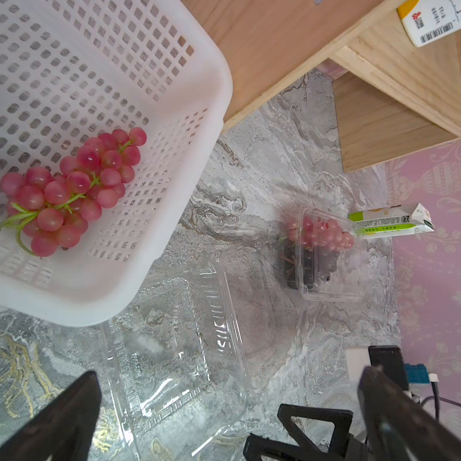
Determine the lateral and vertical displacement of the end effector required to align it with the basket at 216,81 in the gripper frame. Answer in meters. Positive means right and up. (-0.014, 0.094)
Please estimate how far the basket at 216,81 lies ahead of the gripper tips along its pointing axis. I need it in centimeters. 23.8
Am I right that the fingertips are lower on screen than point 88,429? no
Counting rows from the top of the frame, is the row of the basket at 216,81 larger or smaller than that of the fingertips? smaller
